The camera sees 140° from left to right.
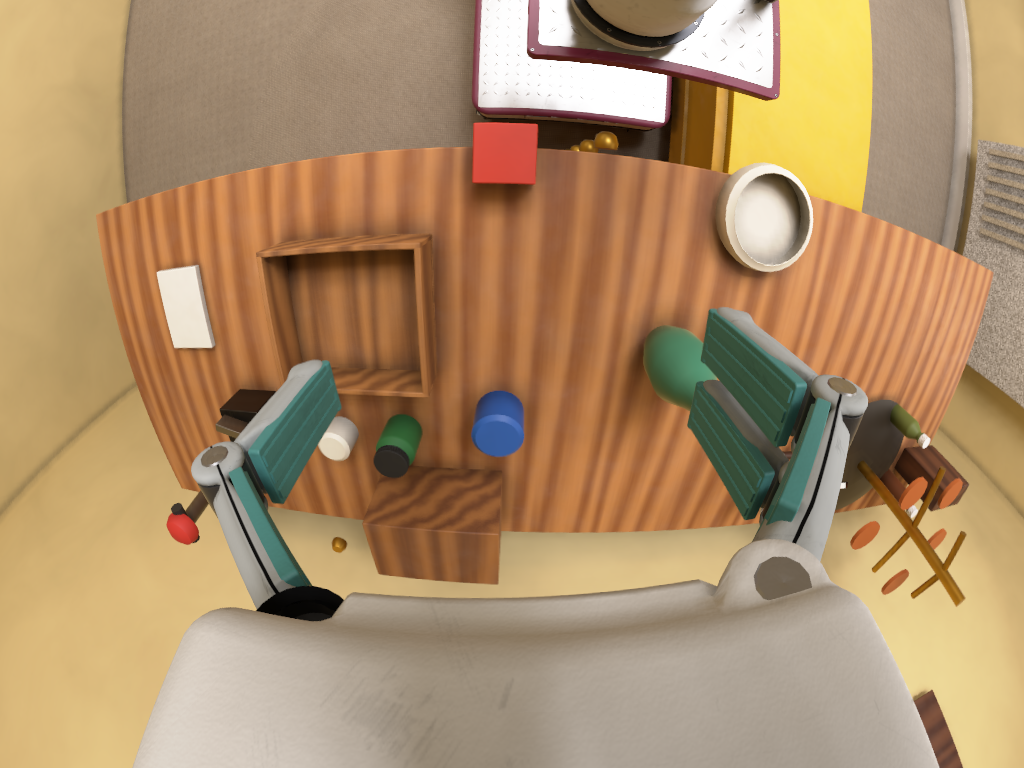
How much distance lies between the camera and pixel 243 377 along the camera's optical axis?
23.84 inches

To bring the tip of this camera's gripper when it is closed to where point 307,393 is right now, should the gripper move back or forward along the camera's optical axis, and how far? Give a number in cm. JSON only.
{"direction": "back", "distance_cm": 1.9}

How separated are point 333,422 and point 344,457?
0.058 metres

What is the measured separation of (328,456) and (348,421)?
6.5 centimetres

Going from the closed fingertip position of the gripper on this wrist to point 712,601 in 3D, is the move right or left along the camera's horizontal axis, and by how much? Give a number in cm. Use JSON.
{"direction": "right", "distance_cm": 2.1}

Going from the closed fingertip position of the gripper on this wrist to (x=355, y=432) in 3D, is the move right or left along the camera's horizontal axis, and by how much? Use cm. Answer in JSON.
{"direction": "left", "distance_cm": 25.3}

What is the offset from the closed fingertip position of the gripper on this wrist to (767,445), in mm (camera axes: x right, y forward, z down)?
(68, -32, 19)

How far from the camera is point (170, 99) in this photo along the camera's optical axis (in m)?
0.997

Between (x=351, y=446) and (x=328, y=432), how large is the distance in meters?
0.044

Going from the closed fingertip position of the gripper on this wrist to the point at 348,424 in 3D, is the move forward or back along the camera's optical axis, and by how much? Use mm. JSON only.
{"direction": "forward", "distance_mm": 500}

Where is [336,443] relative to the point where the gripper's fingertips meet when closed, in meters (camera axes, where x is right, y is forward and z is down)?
(-0.271, 0.470, 0.094)

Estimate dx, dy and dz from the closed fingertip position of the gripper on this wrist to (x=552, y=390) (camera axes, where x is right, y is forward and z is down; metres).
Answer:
(0.057, 0.474, 0.012)

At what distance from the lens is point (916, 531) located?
460 mm

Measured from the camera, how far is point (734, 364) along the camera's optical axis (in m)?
0.104

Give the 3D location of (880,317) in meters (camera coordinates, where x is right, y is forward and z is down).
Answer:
(0.641, 0.522, -0.116)

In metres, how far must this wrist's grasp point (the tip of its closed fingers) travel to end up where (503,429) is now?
0.429

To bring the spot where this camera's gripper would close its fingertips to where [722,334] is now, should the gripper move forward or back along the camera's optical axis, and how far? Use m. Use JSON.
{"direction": "back", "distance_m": 0.020}

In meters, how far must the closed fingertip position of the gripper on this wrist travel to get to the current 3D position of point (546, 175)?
0.416

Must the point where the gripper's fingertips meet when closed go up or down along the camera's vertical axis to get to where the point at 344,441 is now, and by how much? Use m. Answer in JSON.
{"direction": "down", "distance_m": 0.091}

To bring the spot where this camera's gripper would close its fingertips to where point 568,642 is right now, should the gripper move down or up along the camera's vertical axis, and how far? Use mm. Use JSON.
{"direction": "down", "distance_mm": 27}
